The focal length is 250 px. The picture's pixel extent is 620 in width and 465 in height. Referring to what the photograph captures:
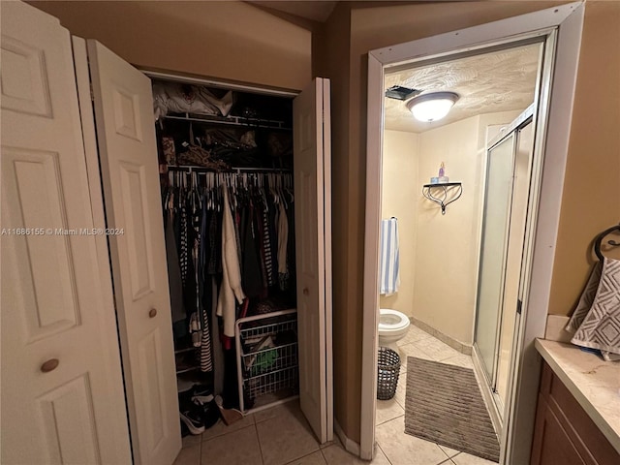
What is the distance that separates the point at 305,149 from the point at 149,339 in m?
1.24

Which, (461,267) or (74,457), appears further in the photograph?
(461,267)

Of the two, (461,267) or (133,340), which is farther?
(461,267)

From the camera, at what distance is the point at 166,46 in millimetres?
1138

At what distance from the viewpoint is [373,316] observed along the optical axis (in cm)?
129

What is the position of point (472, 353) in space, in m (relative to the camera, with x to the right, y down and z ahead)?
(1.53, 1.13, 2.34)

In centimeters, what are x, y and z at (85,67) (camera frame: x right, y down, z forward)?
(-80, -59, 89)

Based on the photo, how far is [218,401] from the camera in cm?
171

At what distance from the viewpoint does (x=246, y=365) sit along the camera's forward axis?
5.68 feet

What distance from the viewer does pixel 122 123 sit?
1032mm

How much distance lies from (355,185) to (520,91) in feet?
4.69

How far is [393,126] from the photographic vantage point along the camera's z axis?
97.4 inches

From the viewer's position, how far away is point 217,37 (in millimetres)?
1201

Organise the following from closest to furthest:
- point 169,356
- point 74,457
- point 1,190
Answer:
point 1,190 < point 74,457 < point 169,356

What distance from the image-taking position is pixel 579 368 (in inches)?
33.4

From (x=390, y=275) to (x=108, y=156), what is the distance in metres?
2.47

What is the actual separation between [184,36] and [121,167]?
0.68 m

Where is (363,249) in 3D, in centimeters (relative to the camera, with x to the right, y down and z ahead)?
(28, 9, 128)

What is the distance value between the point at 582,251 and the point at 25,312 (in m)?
1.94

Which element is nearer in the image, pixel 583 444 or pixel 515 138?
pixel 583 444

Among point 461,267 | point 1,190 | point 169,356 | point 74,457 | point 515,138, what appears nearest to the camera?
point 1,190

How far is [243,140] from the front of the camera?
175 cm

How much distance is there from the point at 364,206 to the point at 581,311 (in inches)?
36.6
